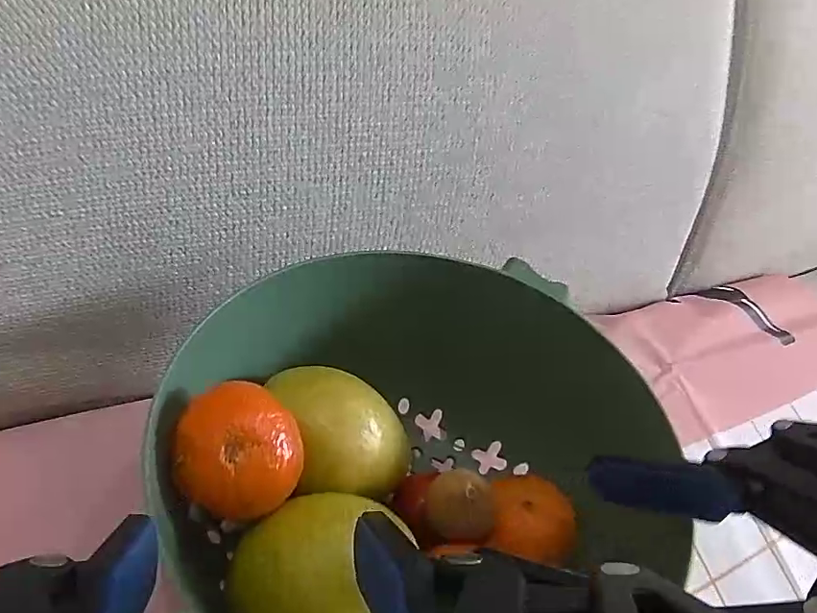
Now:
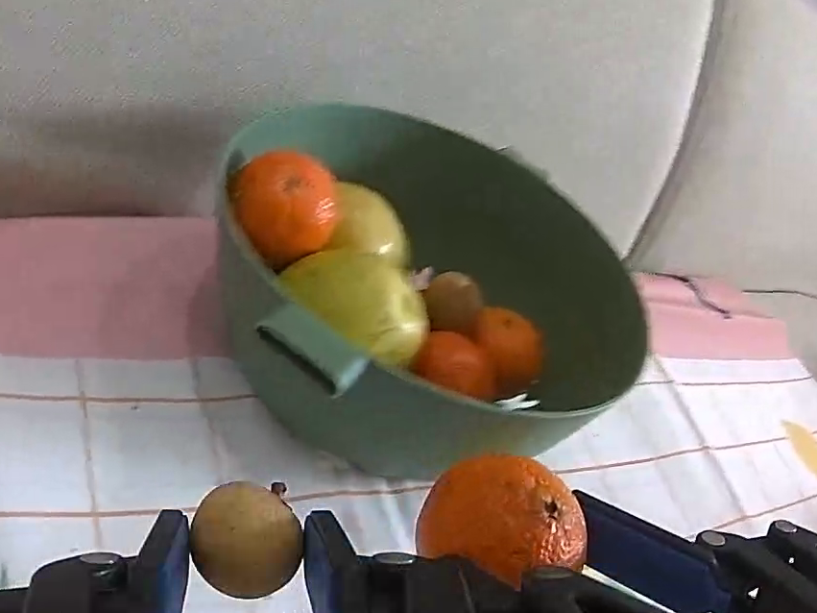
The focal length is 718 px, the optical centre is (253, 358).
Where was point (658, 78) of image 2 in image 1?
[683, 84]
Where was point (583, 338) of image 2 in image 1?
[618, 505]
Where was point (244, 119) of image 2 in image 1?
[192, 283]
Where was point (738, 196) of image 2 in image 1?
[786, 182]
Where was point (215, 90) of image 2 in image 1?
[149, 262]
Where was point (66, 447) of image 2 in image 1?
out of view
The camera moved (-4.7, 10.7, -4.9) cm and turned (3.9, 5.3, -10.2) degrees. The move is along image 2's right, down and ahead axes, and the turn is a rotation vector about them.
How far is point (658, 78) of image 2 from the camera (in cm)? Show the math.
Match in image 1: (683, 84)
Lens distortion: too large to triangulate
Depth by eye ≈ 42.3 cm
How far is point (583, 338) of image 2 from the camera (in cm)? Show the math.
Match in image 1: (618, 505)
Lens distortion: too large to triangulate
Depth by eye ≈ 30.9 cm
